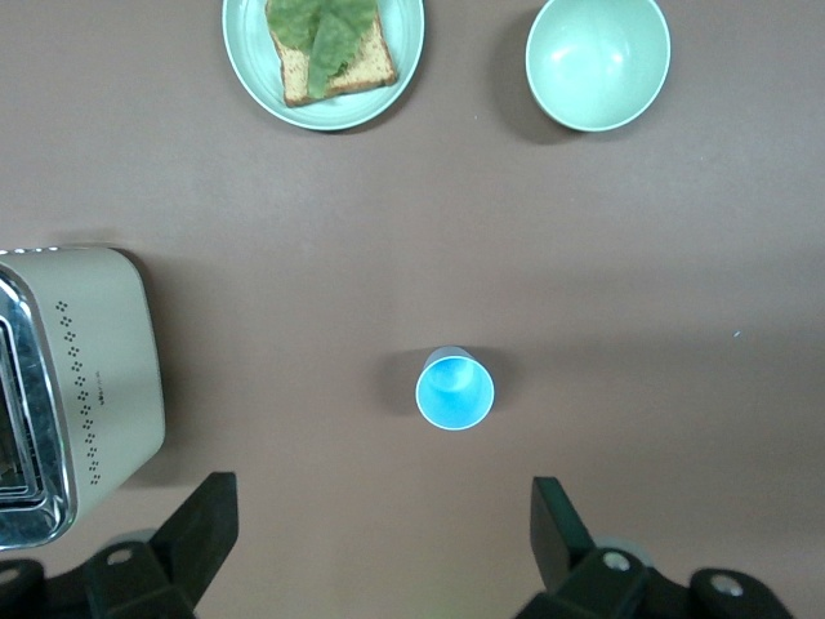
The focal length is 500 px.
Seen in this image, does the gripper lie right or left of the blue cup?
left
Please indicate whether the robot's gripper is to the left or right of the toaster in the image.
right
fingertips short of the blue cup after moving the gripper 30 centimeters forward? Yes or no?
yes
